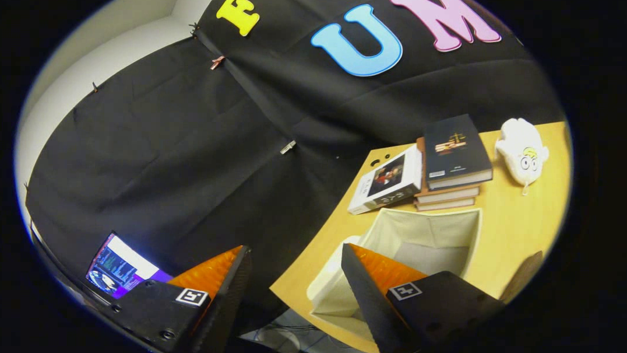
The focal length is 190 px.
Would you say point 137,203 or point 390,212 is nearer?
point 390,212

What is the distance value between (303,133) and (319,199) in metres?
0.441

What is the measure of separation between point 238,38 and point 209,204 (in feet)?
3.296

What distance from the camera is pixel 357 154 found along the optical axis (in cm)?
98.8

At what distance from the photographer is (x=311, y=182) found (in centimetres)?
109.8

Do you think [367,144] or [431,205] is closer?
[431,205]

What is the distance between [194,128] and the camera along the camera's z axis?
790mm

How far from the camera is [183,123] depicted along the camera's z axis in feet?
2.487

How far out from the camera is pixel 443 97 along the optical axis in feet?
1.754

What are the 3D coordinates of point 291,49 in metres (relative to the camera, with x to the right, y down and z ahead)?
(-0.082, -0.650, 0.670)

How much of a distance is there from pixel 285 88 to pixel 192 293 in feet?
3.177

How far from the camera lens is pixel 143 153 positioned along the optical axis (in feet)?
2.100

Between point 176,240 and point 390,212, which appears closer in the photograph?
point 390,212

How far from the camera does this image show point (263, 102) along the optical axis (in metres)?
0.935

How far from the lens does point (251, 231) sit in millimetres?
891

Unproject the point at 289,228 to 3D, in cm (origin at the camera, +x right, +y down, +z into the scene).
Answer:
(-12.4, 32.3, 99.4)

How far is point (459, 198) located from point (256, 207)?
2.824 ft

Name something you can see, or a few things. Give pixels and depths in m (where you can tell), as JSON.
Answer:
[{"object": "black cloth wall", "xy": [180, 146], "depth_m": 0.746}, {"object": "white plush toy", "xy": [521, 155]}, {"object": "wooden table", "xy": [506, 229]}, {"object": "white-covered book", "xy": [387, 185], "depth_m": 0.511}, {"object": "lit screen", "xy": [122, 269]}, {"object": "storage box", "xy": [419, 240], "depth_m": 0.330}]
